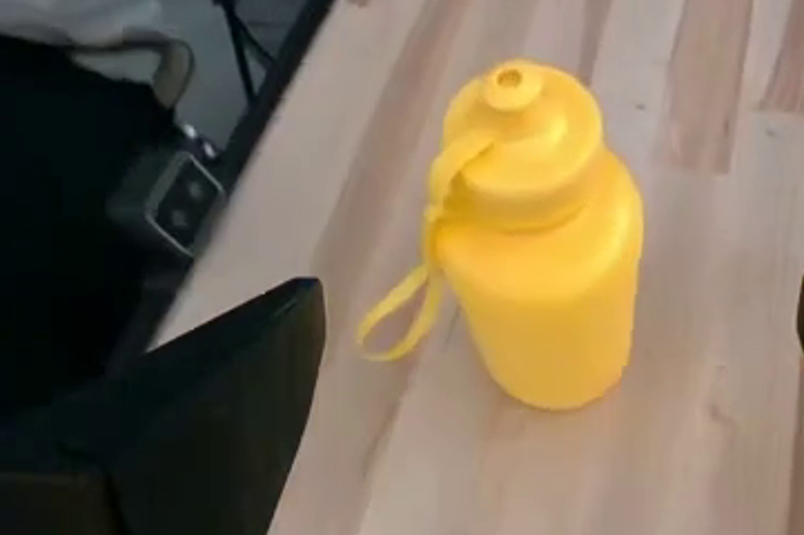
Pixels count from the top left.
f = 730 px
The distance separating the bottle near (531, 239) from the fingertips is 4.2in.
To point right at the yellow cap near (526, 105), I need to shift 0.3in left and 0.4in up.
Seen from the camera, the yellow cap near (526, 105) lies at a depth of 7.4in.
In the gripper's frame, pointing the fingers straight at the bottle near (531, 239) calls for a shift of 0.2in left and 1.3in down.
